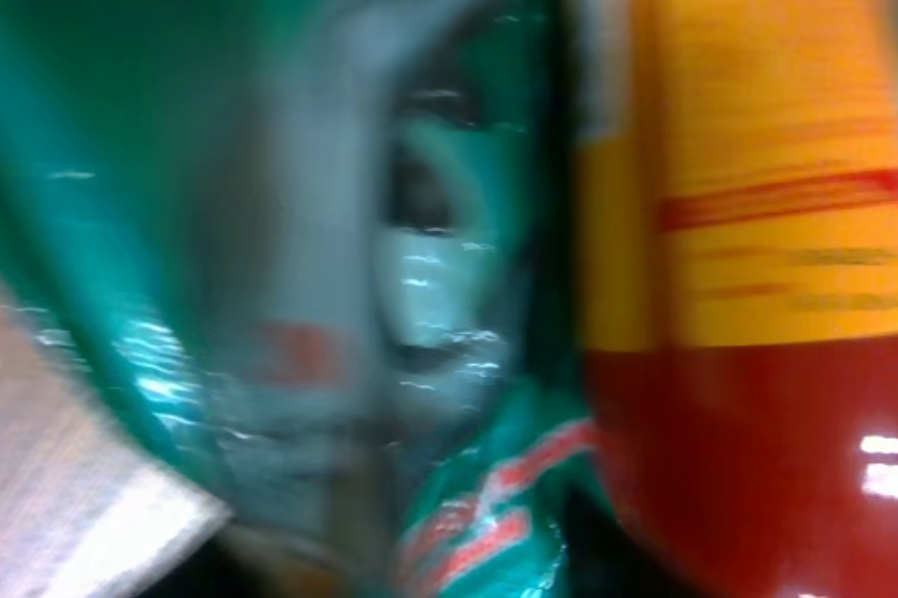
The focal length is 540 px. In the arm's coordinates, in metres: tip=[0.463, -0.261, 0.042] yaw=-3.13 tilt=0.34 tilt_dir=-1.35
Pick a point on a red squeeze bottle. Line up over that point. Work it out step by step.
Red squeeze bottle: pixel (772, 376)
Going straight down, the gripper lands at: (435, 417)
Offset right in the image ≈ 0.056 m
Offset up in the image ≈ 0.023 m
Image right, in the arm's axes = (cos(yaw), sin(yaw)) = (cos(-3.13), sin(-3.13)) = (-1.000, -0.012)
Image up, in the arm's axes = (-sin(yaw), cos(yaw)) = (0.012, -1.000)
Move = offset right * image right + offset up * image up = 0.056 * (-1.000, -0.012) + 0.023 * (0.012, -1.000) = (-0.056, -0.024) m
Target = tip + move = (0.463, -0.261) + (-0.056, -0.024) = (0.407, -0.285) m
Distance to move = sqrt((-0.056)^2 + (-0.024)^2) = 0.061 m
Lined up to begin with (within 0.02 m)? 0.061 >= 0.02, so no
